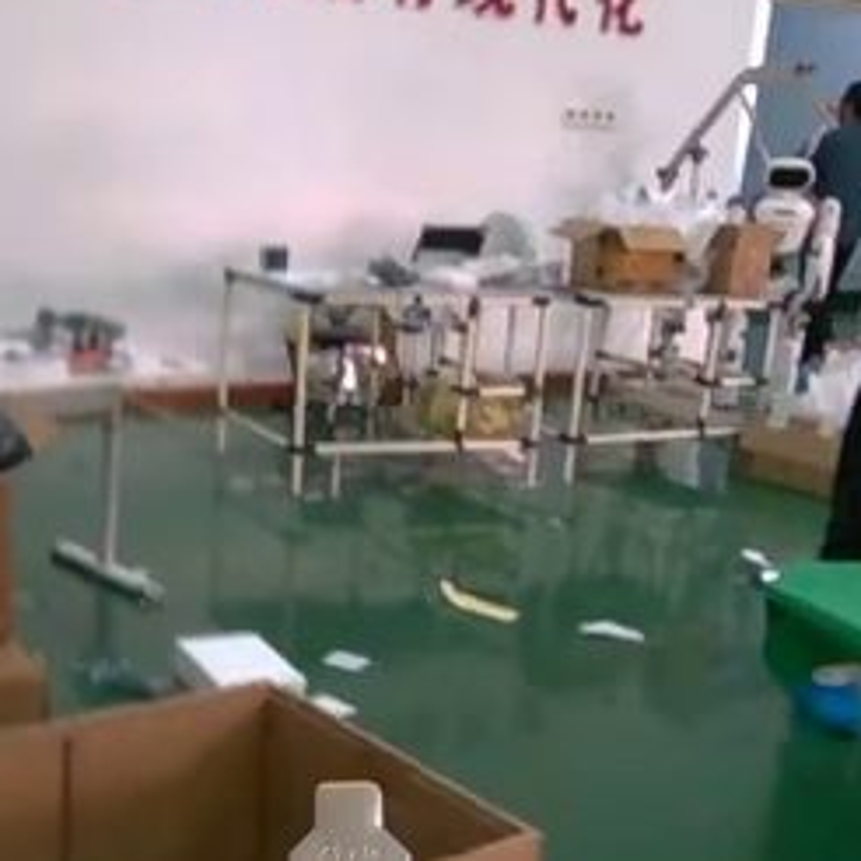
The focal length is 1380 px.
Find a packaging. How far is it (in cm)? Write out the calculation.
Pixel: (614, 257)
Edges: (572, 253), (687, 253)
Size in pixels = 687 - 572 = 115 px
True size ≈ 41.8 cm
Distance from the camera = focal length * true size / size in pixels = 1380 * 41.8 / 115 = 501.6 cm
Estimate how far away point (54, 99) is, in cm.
535.8
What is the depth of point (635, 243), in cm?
490.9
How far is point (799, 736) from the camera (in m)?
3.024
